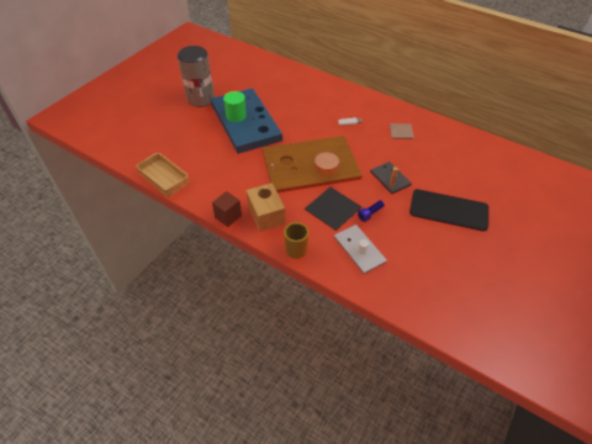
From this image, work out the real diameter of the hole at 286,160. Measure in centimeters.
2.8
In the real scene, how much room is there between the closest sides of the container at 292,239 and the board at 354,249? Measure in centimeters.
5.3
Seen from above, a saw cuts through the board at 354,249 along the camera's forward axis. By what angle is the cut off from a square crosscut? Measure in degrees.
60
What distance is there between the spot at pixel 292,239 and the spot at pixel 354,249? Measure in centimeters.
11.7
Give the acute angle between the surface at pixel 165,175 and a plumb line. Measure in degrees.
90
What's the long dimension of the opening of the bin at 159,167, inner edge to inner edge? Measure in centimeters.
9.7
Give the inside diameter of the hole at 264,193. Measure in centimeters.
2.5
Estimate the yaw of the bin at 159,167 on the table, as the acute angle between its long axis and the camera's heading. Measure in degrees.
47
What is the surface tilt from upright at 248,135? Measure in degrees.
89
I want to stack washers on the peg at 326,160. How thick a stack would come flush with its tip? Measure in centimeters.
1.7
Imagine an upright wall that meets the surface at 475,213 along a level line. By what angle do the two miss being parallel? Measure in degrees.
90
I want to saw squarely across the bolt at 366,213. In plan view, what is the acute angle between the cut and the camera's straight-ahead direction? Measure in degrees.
39
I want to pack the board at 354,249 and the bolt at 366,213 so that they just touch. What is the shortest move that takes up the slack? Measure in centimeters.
1.8
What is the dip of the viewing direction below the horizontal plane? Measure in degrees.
51
